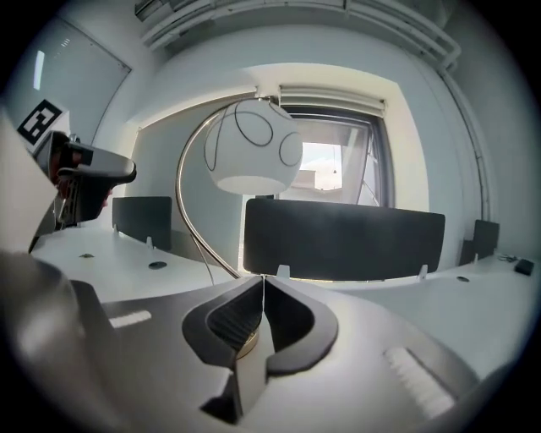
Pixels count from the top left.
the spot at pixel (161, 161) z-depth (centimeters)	68.7
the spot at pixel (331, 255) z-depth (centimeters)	32.9
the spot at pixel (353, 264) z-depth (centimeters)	31.6
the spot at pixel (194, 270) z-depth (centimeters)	37.5
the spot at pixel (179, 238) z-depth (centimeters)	64.2
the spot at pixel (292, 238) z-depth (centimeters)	35.0
